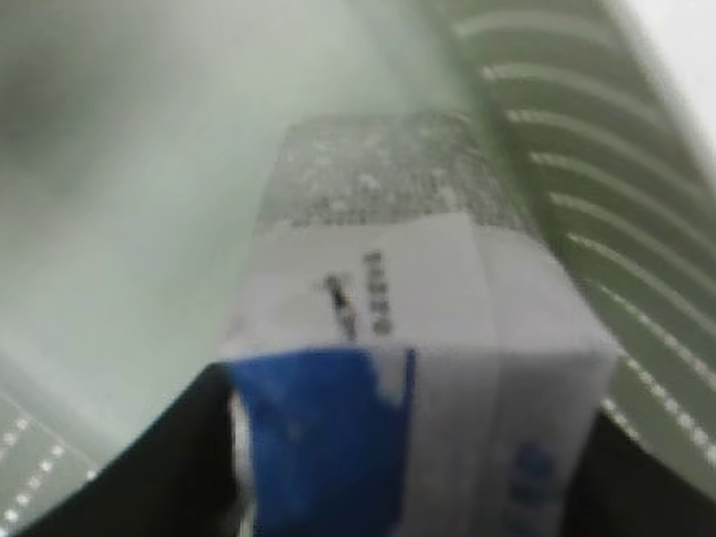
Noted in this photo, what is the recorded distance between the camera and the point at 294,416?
86 millimetres

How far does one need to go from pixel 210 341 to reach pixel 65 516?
15.1 centimetres

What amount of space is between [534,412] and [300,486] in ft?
0.09

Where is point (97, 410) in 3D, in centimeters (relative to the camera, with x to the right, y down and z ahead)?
(-7.6, 4.2, 23.6)

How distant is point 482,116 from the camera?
0.697 feet

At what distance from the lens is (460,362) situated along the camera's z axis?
8.3 centimetres

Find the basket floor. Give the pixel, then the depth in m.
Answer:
(108, 194), 0.219 m

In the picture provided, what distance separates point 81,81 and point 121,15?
21 millimetres

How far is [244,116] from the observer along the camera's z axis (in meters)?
0.21

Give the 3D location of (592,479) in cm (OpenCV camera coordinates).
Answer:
(2.5, 2.3, 8.4)

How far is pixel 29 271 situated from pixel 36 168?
3.0cm

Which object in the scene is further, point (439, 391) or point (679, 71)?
point (679, 71)

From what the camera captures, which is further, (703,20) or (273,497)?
(703,20)

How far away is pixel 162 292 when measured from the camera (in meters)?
0.23

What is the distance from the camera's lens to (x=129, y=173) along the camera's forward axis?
0.712ft

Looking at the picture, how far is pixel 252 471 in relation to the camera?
9.1 cm

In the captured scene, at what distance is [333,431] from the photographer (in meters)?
0.09

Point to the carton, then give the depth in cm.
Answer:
(397, 387), 8.4 cm
